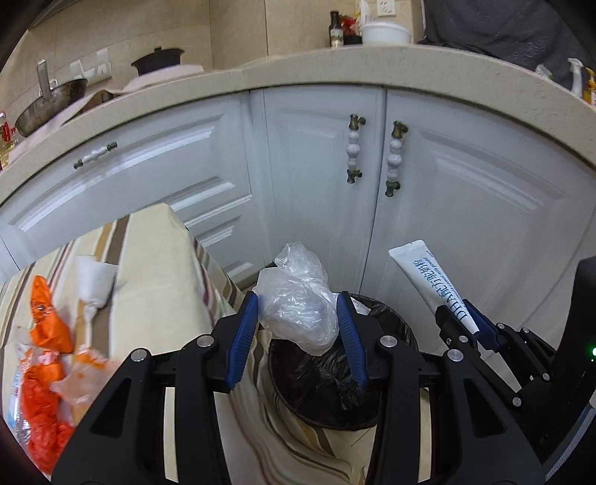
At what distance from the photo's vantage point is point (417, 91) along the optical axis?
0.233 m

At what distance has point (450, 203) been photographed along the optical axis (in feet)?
0.905

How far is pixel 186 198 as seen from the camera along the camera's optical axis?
0.569m

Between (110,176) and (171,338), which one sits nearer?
(171,338)

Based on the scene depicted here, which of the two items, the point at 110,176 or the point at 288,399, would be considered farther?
the point at 110,176

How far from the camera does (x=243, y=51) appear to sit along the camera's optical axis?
0.608 m

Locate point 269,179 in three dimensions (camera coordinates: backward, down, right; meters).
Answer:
(-0.646, -0.179, -0.085)

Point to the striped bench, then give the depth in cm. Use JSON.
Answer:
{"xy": [157, 284], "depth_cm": 19.8}

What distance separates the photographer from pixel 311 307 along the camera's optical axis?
11.6 cm

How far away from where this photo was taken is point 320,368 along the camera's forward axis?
421 millimetres

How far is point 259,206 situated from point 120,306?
1.942 ft

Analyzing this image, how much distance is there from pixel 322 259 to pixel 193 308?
1.492ft

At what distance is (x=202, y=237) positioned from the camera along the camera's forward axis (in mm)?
656

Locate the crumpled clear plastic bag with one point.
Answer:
[298, 306]

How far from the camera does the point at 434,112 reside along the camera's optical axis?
230 millimetres

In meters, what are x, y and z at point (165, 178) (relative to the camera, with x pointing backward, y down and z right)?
(-0.494, -0.158, -0.334)

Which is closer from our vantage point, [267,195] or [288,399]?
[288,399]

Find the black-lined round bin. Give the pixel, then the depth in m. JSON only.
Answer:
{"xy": [394, 328], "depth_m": 0.404}

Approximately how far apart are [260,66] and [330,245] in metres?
0.460

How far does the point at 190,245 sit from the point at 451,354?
0.287 metres
